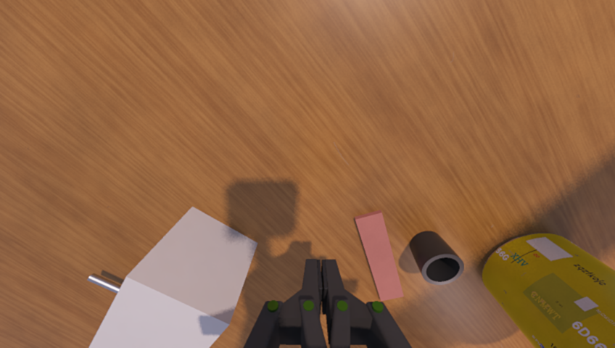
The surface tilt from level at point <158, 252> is 90°.
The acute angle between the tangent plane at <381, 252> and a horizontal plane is 0°.
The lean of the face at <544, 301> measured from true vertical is 0°.
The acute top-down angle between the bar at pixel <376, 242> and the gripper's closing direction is 70°.
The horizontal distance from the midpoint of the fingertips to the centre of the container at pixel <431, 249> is 98 millimetres.
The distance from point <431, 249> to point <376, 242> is 41 millimetres.
